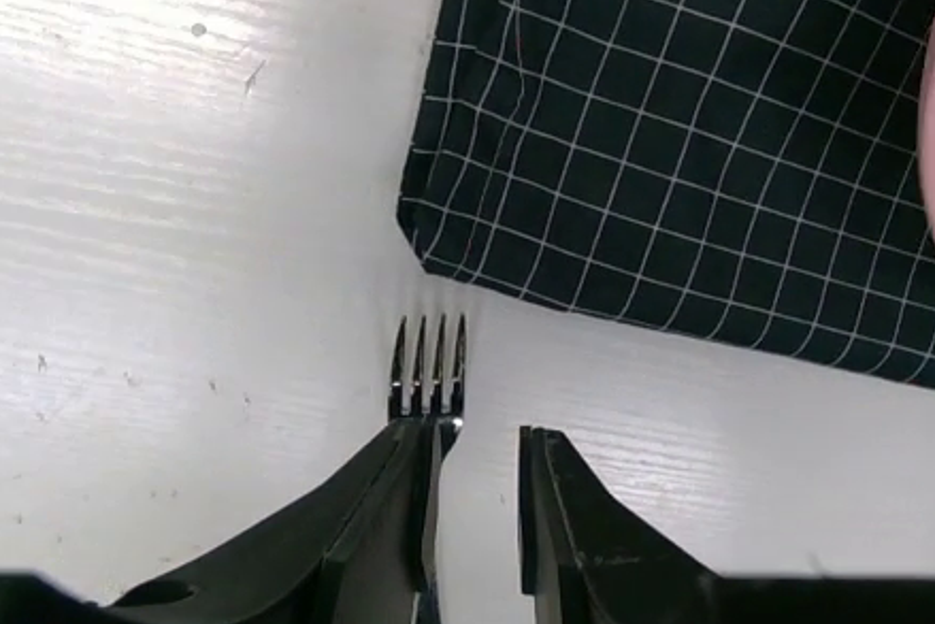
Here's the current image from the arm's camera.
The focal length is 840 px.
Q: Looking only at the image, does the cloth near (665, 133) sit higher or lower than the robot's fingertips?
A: higher
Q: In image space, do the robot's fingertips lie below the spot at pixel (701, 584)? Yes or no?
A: no
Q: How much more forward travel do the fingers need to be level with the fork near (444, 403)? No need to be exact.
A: 0.09 meters
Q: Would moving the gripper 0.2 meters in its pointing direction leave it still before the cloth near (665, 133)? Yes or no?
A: no
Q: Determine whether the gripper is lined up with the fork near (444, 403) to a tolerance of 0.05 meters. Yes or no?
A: no
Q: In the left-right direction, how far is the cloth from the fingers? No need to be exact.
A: right by 0.06 meters
